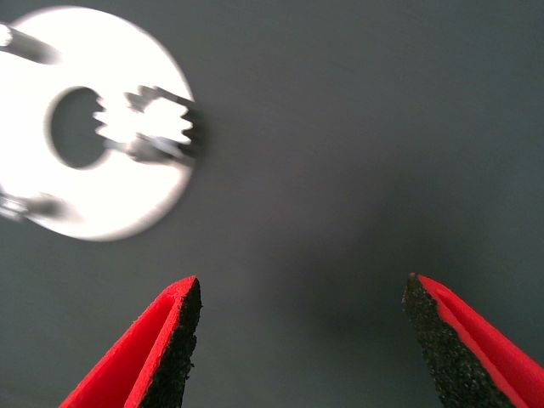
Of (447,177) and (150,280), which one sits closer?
(447,177)

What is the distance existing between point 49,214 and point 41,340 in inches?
3.62

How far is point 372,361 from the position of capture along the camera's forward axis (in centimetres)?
20.3

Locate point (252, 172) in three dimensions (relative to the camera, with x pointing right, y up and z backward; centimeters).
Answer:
(-1.3, 2.2, -19.4)

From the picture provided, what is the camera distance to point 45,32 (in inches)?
7.37

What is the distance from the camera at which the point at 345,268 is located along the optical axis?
7.75 inches

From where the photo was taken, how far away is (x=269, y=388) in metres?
0.213

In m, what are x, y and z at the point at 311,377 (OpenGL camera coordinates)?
(0.024, -0.107, -0.209)

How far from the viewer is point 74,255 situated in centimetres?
21.1

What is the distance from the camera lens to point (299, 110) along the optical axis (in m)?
0.187

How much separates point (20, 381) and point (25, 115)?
0.605ft

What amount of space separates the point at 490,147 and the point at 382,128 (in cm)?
6.0

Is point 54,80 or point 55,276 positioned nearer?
point 54,80

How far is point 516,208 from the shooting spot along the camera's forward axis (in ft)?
0.600

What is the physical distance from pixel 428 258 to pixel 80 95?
0.746ft

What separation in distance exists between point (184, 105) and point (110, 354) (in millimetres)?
152

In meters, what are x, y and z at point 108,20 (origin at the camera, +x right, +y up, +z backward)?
(-0.094, 0.107, -0.183)

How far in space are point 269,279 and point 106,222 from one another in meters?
0.105

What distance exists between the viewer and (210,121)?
0.626 ft

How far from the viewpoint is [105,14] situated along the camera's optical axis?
0.602 ft

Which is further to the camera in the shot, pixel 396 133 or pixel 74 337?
pixel 74 337
